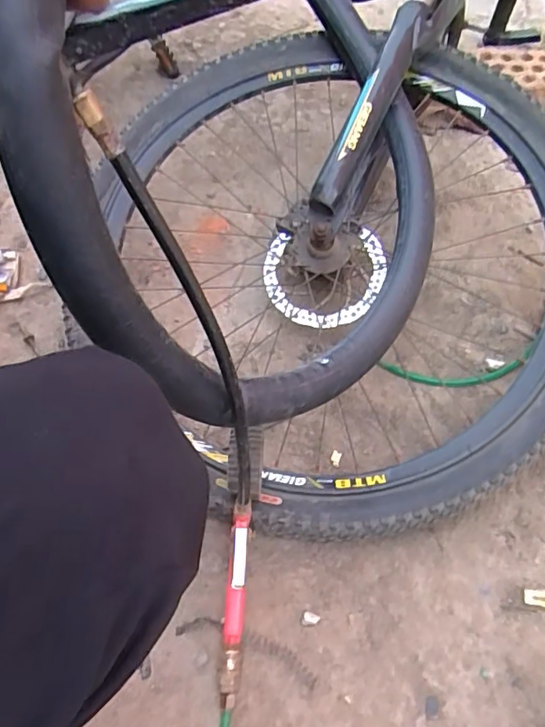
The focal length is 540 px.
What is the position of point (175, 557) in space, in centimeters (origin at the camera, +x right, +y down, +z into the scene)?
(-3.8, 7.6, 21.2)

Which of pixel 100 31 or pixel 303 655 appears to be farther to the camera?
pixel 100 31

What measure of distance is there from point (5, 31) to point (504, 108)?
0.636 metres

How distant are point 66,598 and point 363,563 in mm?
423

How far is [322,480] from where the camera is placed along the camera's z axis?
22.83 inches

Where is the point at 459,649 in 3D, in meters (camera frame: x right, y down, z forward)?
(0.177, 0.270, 0.509)

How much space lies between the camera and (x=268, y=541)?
0.570m

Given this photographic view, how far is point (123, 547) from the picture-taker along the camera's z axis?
0.196m

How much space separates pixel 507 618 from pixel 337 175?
49.1 cm

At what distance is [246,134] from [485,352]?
0.580 meters

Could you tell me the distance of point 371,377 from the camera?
2.212 ft

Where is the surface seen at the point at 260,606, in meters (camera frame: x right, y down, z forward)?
(-0.012, 0.244, 0.539)

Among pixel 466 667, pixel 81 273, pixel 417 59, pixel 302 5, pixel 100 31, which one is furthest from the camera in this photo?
pixel 302 5

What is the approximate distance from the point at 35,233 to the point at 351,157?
0.421 m

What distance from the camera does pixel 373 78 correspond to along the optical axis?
0.622m

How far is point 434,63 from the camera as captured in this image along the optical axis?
27.98 inches

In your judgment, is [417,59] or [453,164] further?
[453,164]

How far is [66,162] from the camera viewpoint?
10.62 inches

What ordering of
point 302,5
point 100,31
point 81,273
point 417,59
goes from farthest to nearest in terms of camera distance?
point 302,5, point 100,31, point 417,59, point 81,273

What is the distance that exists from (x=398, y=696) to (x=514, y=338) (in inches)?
17.44

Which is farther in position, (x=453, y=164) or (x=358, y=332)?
(x=453, y=164)

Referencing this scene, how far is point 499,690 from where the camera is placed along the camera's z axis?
491 mm

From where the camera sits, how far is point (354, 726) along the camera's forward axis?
481 mm
